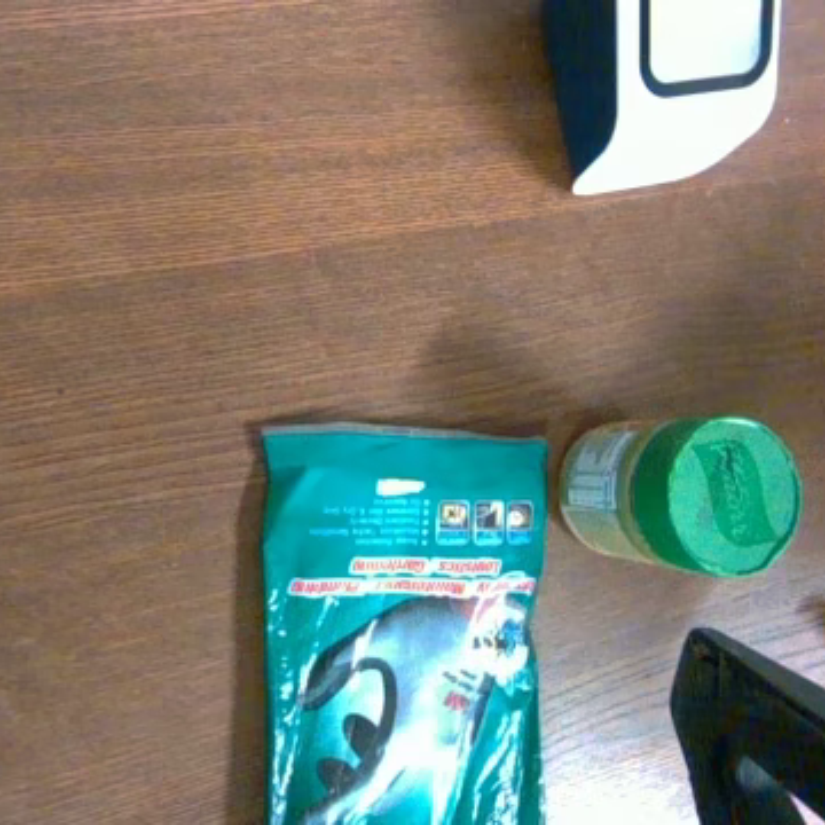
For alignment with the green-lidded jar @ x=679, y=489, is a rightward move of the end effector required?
Yes.
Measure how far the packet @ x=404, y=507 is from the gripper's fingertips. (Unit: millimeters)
249mm.
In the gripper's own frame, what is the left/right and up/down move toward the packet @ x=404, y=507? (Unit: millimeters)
42mm to the right; 116mm down.
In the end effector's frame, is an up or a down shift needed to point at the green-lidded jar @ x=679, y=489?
Down.
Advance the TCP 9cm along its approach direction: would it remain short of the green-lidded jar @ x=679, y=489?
Yes.
